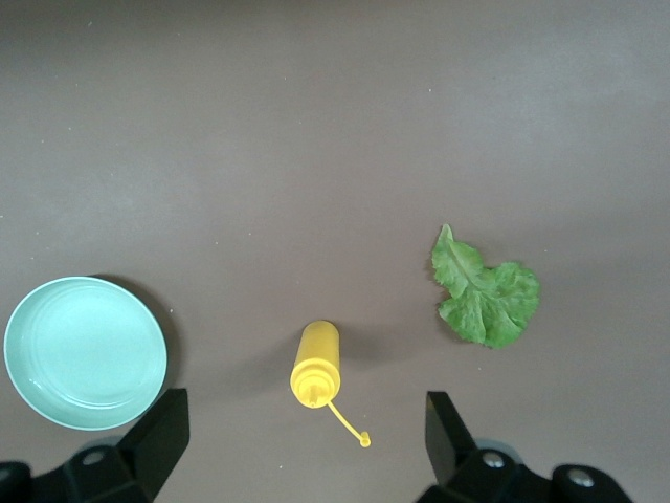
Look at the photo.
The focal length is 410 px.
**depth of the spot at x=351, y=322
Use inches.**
around 20.4 in

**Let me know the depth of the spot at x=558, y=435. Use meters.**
around 0.543 m

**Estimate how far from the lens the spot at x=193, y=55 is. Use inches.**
around 18.7 in

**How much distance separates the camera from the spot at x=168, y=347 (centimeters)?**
around 52.2 cm

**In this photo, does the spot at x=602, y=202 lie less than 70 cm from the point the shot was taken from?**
yes

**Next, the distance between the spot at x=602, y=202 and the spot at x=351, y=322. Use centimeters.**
around 34.8 cm

